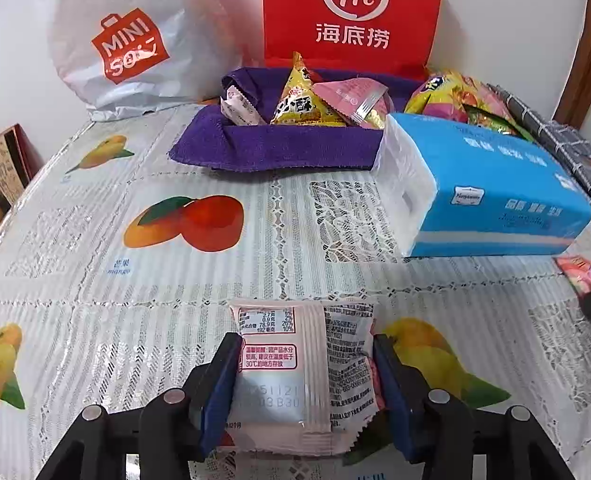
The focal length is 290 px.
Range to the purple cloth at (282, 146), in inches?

I'd say 7.6 inches.

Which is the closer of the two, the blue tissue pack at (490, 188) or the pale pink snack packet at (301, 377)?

the pale pink snack packet

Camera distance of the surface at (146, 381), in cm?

10.6 centimeters or so.

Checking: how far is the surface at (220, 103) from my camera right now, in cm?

Close to 20.7 centimeters.

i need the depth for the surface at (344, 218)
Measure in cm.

Looks like 18.1 centimeters.

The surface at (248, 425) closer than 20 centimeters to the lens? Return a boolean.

True

